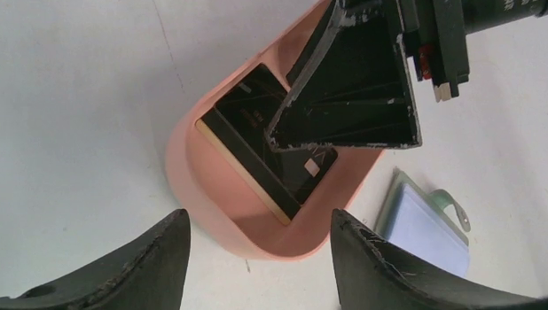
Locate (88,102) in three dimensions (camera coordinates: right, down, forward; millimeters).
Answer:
(-98, -28, 199)

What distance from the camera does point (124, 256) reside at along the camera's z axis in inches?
3.73

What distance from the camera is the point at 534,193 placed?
17.40 inches

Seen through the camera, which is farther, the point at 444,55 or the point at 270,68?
the point at 270,68

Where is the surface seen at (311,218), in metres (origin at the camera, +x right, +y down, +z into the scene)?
(0.023, 0.040, 0.237)

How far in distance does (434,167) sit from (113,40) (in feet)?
0.924

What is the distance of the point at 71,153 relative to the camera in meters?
0.188

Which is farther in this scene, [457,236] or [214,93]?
[457,236]

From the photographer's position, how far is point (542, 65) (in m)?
0.541

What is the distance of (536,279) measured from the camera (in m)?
0.400

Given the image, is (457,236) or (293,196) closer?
(293,196)

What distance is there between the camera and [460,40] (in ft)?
0.531

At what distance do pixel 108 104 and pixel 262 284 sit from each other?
5.35 inches

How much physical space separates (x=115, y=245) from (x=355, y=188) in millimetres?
138

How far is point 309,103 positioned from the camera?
18.6 cm

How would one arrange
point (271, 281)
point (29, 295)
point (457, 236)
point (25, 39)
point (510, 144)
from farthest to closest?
1. point (510, 144)
2. point (457, 236)
3. point (271, 281)
4. point (25, 39)
5. point (29, 295)

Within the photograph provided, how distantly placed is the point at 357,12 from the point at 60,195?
6.19 inches

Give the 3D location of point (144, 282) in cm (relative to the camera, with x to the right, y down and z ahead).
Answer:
(-3.1, 3.1, 9.0)

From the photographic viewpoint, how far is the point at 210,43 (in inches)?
9.82

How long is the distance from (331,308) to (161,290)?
0.174 metres

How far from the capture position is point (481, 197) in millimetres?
380

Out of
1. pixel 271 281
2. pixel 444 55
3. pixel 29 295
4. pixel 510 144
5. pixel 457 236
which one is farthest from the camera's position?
pixel 510 144

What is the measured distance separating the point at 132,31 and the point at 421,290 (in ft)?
0.691
